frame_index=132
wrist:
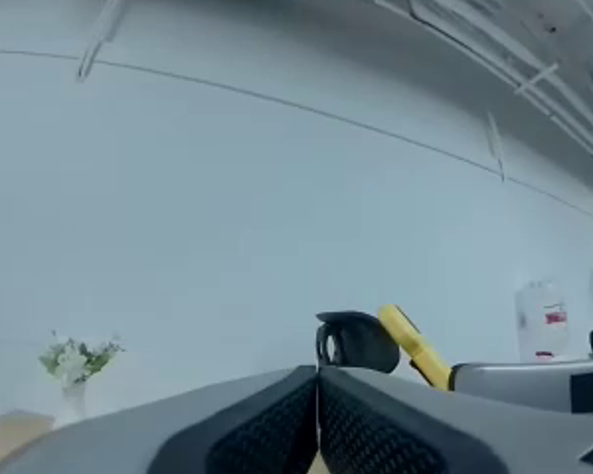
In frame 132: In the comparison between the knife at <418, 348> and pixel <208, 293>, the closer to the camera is the knife at <418, 348>.
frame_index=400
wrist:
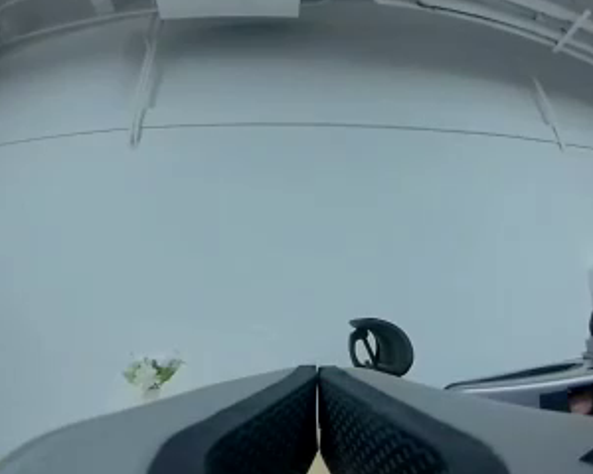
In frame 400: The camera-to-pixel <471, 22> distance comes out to 190.0cm.
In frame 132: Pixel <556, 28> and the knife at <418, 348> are 383.6cm apart.
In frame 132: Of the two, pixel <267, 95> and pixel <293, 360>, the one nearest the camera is pixel <293, 360>.
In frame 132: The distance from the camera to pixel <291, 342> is 108.3cm.
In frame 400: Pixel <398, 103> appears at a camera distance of 156.8cm.
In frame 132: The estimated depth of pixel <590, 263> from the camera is 216.8cm.
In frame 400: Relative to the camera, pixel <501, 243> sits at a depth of 131.2cm.
